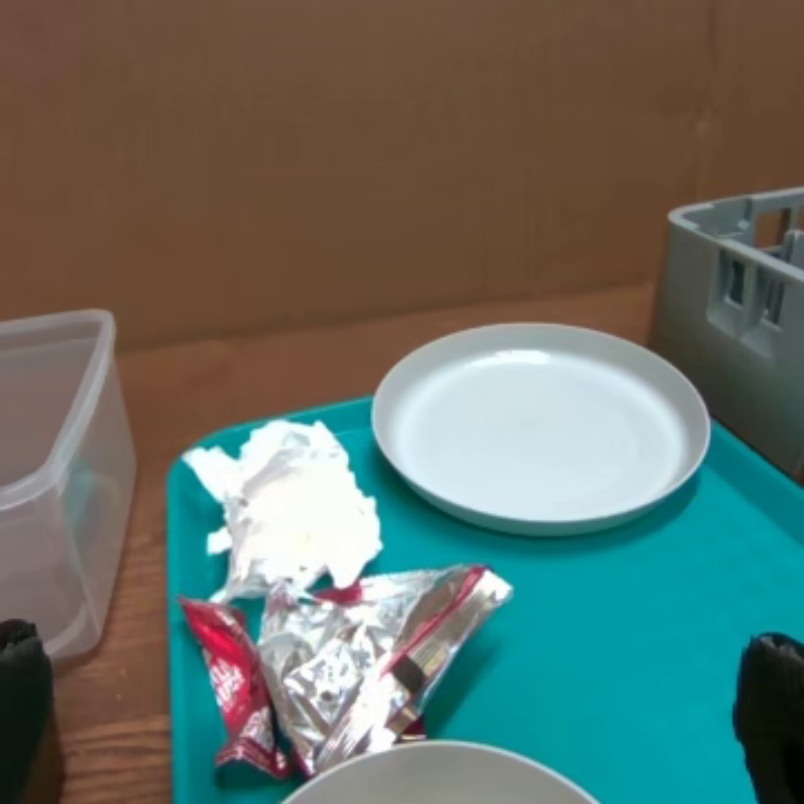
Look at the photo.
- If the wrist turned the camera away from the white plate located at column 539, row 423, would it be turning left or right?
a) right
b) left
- b
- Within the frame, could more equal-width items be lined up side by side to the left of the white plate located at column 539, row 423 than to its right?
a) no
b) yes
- b
